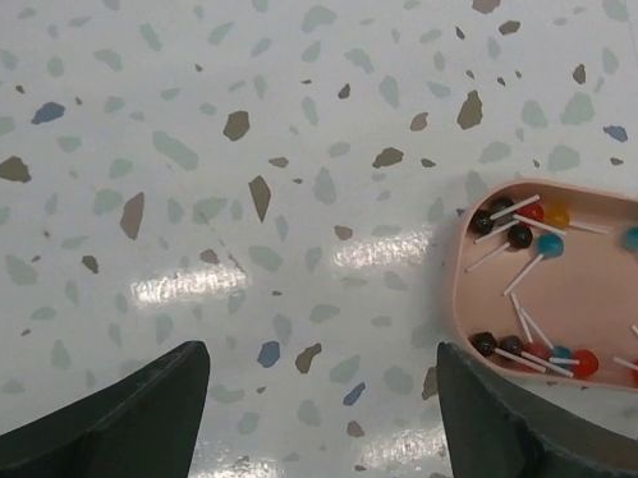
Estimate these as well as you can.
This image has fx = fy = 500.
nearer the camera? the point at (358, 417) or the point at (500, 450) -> The point at (500, 450).
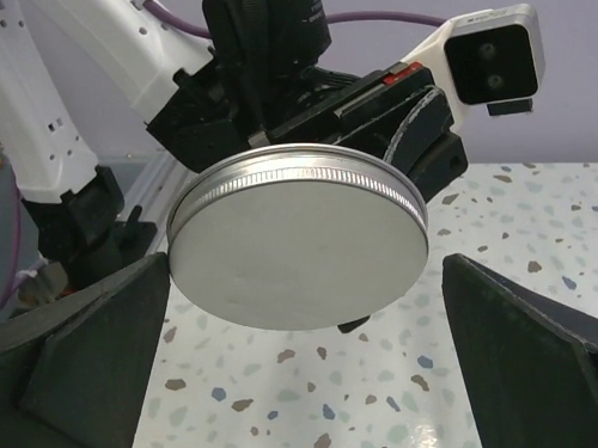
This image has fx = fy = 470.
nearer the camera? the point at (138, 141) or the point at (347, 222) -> The point at (347, 222).
